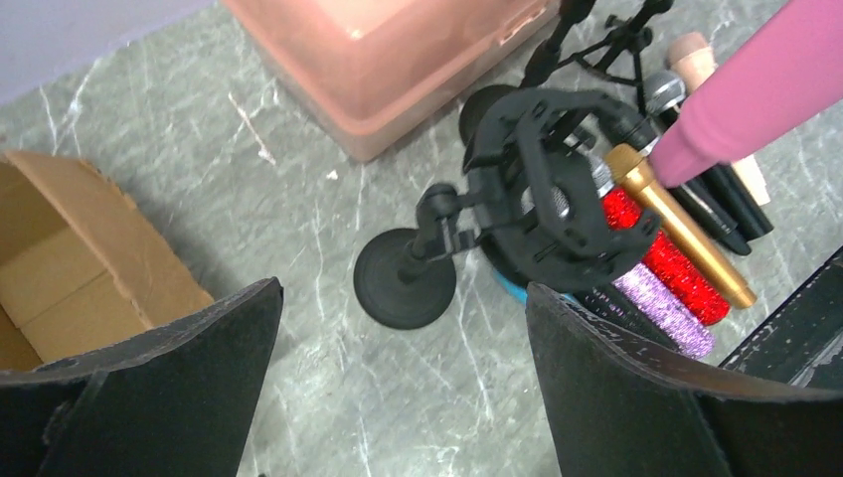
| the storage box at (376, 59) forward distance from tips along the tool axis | 236mm |
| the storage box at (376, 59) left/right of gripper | Left |
